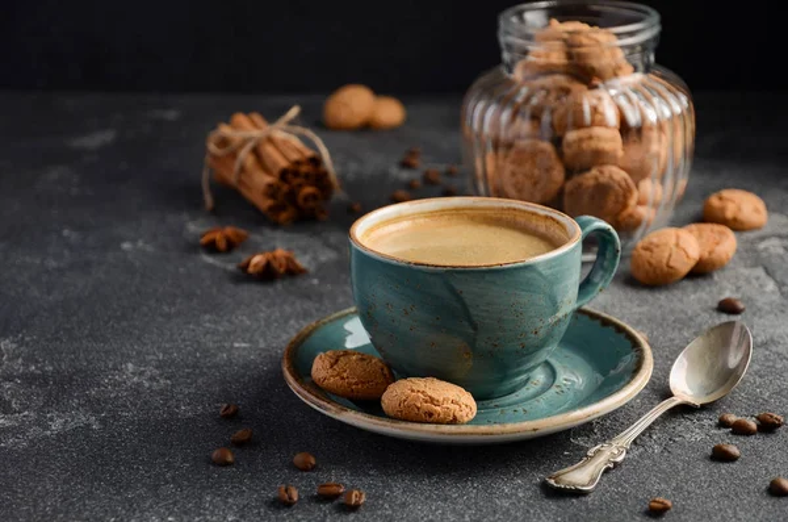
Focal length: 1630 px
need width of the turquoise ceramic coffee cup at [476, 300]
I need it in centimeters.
9.9 cm
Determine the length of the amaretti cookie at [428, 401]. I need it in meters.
0.036 m
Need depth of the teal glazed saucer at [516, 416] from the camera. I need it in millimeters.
641 mm
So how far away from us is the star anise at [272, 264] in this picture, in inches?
33.1 in
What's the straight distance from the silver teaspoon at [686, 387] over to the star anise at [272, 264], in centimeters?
25.2 cm
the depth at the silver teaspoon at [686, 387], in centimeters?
67.5 cm
